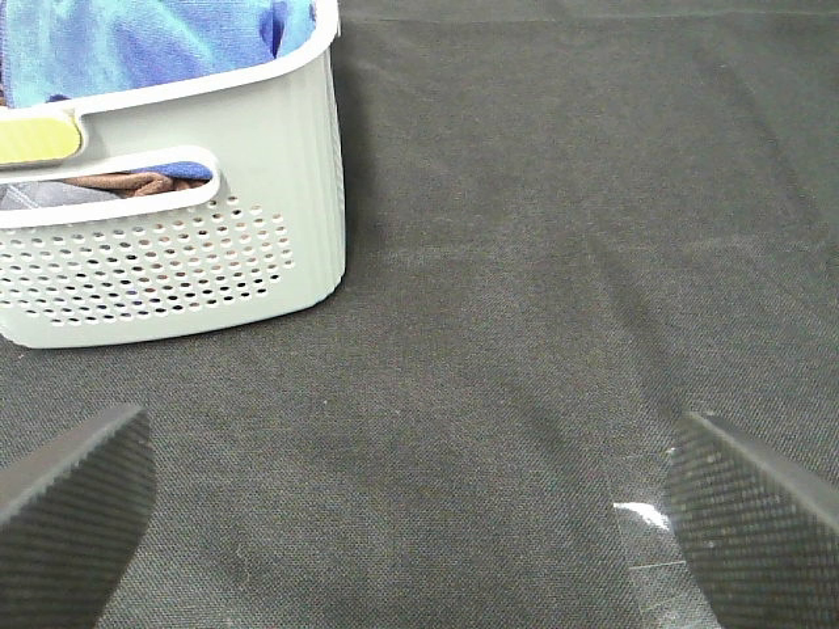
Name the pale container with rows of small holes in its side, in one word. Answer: Basket
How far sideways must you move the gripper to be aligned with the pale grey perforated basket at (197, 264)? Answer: Left: 12.3 centimeters
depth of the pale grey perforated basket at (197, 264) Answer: Approx. 37.6 centimeters
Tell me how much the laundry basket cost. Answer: Can't tell from the photo.
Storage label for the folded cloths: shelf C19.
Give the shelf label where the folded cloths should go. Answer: The folded cloths should go on shelf C19.
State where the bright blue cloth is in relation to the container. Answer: The bright blue cloth is in the pale perforated basket.
